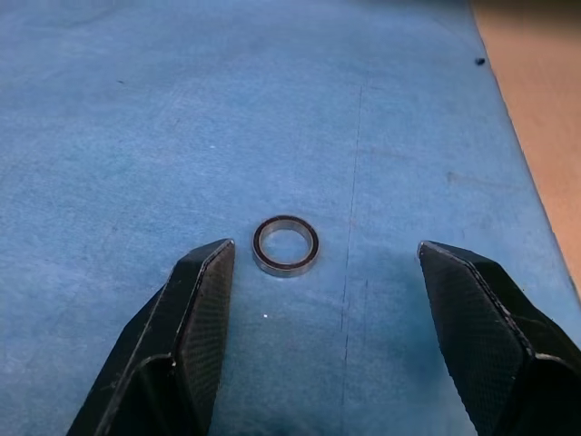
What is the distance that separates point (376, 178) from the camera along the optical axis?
0.130 meters

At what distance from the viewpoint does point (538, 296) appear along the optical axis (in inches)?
4.13

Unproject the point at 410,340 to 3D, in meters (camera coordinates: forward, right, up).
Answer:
(0.097, 0.033, -0.032)

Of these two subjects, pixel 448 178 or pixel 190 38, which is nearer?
pixel 448 178

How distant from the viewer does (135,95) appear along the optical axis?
0.488 ft

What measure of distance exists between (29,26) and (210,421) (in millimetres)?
204

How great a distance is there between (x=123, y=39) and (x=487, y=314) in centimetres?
19.2

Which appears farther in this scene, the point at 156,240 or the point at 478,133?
the point at 478,133

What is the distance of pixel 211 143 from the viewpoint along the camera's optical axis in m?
0.137

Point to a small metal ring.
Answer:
(286, 245)

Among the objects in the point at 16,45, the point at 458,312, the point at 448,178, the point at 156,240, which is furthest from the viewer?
the point at 16,45

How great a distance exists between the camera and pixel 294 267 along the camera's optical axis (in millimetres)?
104

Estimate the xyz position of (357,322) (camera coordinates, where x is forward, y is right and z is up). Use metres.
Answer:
(0.099, 0.019, -0.028)

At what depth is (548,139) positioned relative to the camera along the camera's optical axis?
0.510 ft

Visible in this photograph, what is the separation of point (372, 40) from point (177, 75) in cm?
11.0

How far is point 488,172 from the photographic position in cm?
13.9

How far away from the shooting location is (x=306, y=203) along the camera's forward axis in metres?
0.120

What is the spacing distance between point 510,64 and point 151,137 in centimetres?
19.3
